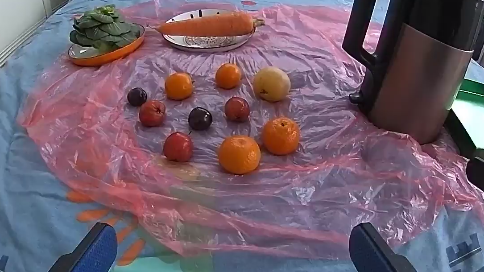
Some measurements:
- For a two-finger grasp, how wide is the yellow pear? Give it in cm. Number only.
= 5.2
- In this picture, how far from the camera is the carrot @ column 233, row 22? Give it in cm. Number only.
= 49.4
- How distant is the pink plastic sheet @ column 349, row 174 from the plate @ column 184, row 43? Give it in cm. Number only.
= 37.7
